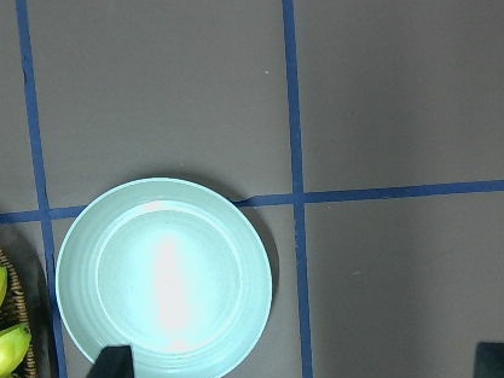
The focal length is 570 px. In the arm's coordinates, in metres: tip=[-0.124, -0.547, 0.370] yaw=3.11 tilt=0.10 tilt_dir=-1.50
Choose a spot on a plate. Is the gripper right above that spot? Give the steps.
Plate: pixel (164, 269)
Spot straight below the gripper: (288, 218)
Gap right in the image: about -0.116 m
Gap up in the image: about -0.047 m
Image right, in the arm's axes = (cos(yaw), sin(yaw)) = (cos(3.11), sin(3.11)) = (-1.000, 0.032)
Image up, in the arm's axes = (-sin(yaw), cos(yaw)) = (-0.032, -1.000)
Move = gap right * image right + gap up * image up = -0.116 * (-1.000, 0.032) + (-0.047) * (-0.032, -1.000) = (0.118, 0.043) m
Goal = tip + move = (-0.124, -0.547) + (0.118, 0.043) = (-0.006, -0.504) m
Distance to move = sqrt(0.118^2 + 0.043^2) = 0.126 m
Lined up (within 0.02 m)? 0.126 >= 0.02, so no
